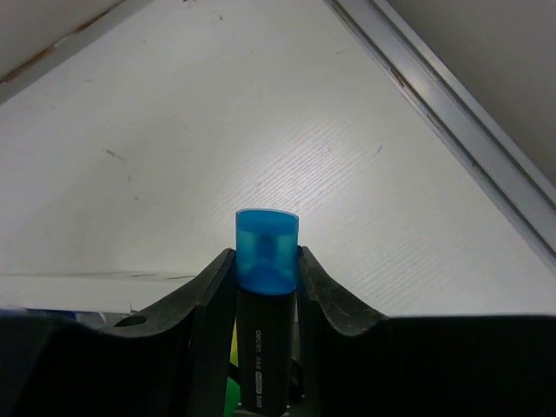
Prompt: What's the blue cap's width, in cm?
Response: about 2.4 centimetres

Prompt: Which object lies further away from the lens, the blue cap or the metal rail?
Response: the metal rail

